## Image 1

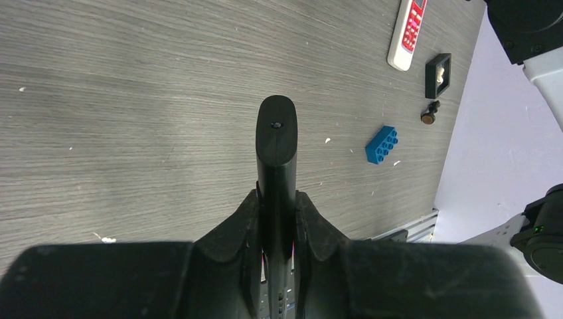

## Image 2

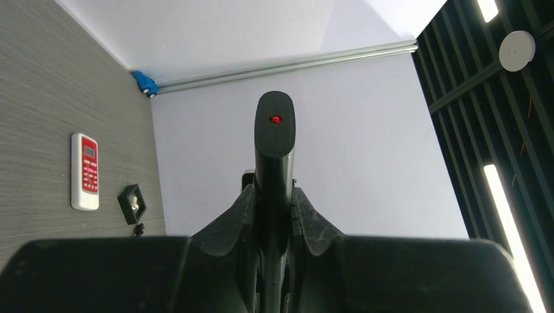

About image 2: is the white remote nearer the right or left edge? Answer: left
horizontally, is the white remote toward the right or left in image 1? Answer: right
